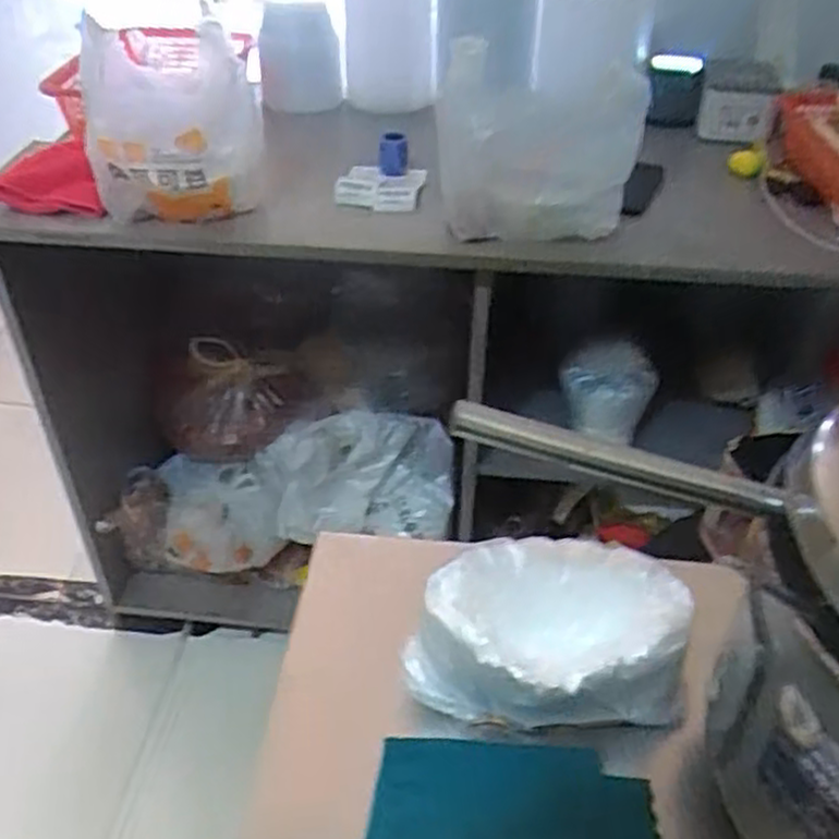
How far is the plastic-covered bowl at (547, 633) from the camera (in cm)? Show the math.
Edges: (408, 638), (689, 638)
Real size ≈ 20.3 cm
Apparent size = 689 − 408 = 281 px
Focal length ≈ 840 px
Distance = focal length × real size / apparent size = 840 × 20.3 / 281 = 60.7 cm
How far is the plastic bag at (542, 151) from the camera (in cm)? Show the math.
Edges: (436, 135), (644, 135)
Real size ≈ 25.7 cm
Apparent size = 644 − 436 = 208 px
Distance = focal length × real size / apparent size = 840 × 25.7 / 208 = 103.8 cm
